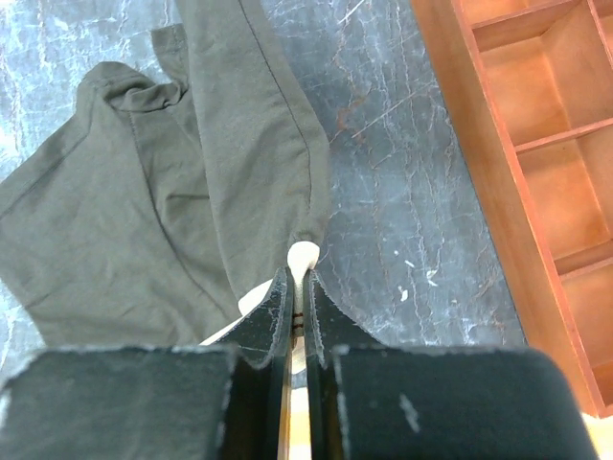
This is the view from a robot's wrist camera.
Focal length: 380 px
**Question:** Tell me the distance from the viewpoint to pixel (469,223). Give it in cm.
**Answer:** 27.9

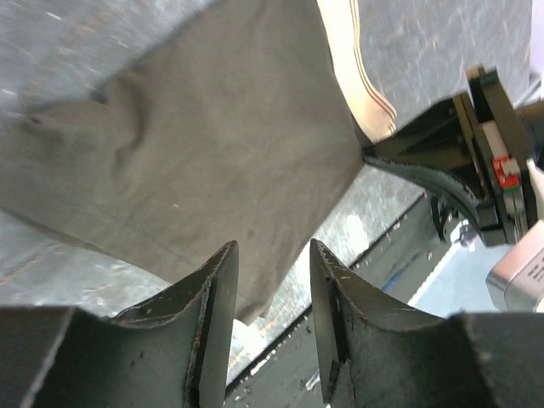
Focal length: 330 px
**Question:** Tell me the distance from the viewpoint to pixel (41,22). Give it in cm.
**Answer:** 14.4

